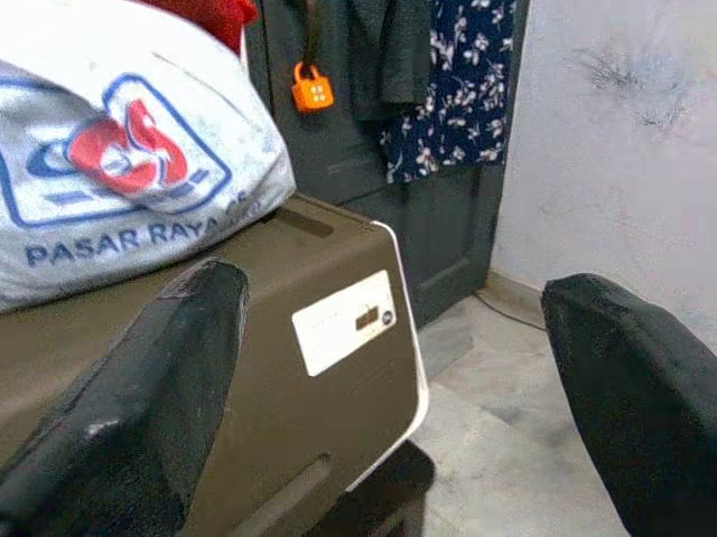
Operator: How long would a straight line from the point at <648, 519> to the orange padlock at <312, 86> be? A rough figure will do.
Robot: Around 31 in
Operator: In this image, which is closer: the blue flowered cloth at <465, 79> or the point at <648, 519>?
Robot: The point at <648, 519>
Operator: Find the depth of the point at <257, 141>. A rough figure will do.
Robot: Around 16 in
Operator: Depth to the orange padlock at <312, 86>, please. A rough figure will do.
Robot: Around 30 in
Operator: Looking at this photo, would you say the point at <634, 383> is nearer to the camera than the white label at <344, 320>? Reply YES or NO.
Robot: YES
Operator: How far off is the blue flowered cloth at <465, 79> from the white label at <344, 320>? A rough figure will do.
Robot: Around 33 in
